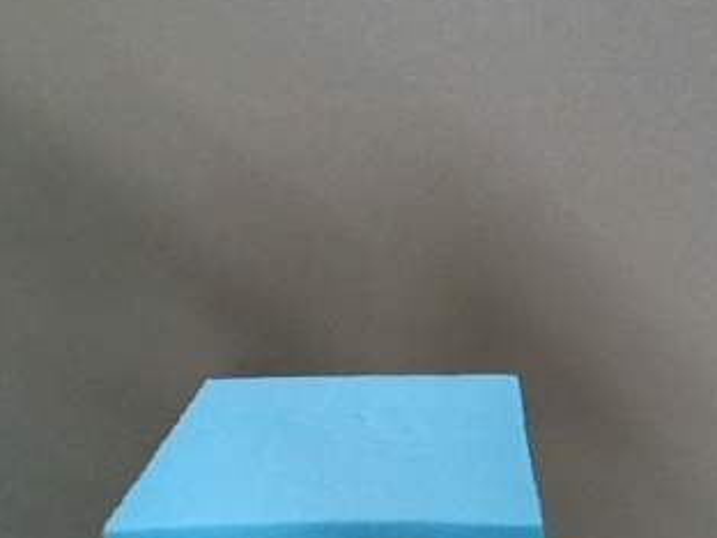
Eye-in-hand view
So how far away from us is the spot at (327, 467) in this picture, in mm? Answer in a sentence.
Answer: The z-distance from the camera to the spot at (327, 467) is 135 mm.
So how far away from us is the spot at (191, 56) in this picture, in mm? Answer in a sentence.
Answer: The z-distance from the camera to the spot at (191, 56) is 207 mm.
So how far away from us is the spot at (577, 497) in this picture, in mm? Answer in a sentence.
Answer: The z-distance from the camera to the spot at (577, 497) is 231 mm.
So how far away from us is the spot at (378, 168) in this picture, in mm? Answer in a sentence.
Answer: The z-distance from the camera to the spot at (378, 168) is 211 mm.
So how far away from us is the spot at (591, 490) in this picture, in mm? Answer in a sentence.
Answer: The z-distance from the camera to the spot at (591, 490) is 230 mm.
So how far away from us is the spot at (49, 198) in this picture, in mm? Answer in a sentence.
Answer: The z-distance from the camera to the spot at (49, 198) is 218 mm.
